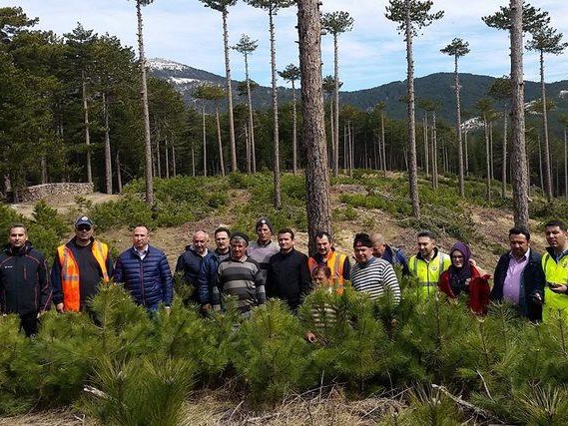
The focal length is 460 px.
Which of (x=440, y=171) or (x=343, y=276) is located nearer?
(x=343, y=276)

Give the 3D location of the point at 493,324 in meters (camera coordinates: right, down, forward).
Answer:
(1.32, 0.70, 2.85)

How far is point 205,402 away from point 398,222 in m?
15.6

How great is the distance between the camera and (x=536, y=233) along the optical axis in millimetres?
20669

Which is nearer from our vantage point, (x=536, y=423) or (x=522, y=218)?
(x=536, y=423)

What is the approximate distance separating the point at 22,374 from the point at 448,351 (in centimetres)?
309

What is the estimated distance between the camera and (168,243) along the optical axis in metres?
15.3

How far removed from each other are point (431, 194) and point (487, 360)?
23928 millimetres

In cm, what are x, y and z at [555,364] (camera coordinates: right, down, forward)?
(155, 87, 259)

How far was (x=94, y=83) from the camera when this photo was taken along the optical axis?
29826mm

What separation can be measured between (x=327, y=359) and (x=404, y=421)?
4.26 ft

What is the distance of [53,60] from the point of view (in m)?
30.0

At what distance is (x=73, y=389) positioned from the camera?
344cm

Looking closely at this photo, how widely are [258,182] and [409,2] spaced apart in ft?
35.7

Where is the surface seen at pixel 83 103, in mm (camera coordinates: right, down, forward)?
(-12783, -7000, 29447)

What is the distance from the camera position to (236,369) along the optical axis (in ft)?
11.4

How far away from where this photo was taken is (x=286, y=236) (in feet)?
16.5

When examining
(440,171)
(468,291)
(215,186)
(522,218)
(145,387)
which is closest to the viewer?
(145,387)

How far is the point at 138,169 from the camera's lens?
42.7 m

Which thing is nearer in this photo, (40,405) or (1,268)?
(40,405)

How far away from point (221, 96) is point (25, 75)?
14.8 m

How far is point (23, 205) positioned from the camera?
22.4 metres

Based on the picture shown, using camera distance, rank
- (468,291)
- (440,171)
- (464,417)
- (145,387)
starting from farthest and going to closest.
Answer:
1. (440,171)
2. (468,291)
3. (464,417)
4. (145,387)
